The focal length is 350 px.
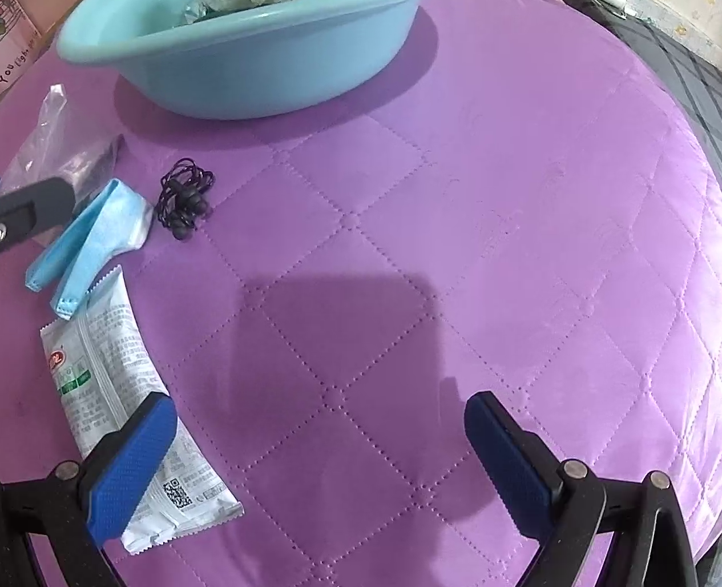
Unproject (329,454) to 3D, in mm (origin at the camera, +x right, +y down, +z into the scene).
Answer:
(-13, 70, 141)

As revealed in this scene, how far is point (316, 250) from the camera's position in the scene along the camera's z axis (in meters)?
0.168

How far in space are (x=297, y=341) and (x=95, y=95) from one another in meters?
0.293

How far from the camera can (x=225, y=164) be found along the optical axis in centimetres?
18.5

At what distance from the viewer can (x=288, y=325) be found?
0.158 m

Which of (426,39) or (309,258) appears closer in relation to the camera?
(309,258)

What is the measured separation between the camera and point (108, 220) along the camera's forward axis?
0.138m

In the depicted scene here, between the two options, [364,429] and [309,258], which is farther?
[309,258]

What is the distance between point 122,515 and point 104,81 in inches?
13.57

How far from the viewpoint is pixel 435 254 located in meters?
0.166

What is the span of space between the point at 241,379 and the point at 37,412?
0.148 metres

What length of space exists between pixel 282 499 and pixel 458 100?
246 millimetres

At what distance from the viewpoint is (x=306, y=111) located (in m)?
0.196

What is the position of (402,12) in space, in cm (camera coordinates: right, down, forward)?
(2.8, -15.2, 14.5)

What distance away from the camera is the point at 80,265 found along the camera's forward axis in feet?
0.445

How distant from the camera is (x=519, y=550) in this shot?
0.123 meters

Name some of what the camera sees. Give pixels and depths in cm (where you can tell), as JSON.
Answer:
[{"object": "purple quilted cover", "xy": [501, 240], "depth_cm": 16.8}, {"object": "white snack packet", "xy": [119, 383], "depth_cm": 13.3}, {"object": "light blue folded face mask", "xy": [101, 234], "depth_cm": 13.8}, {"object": "little black tangled cord", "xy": [187, 200]}]

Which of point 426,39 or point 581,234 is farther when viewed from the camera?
point 426,39
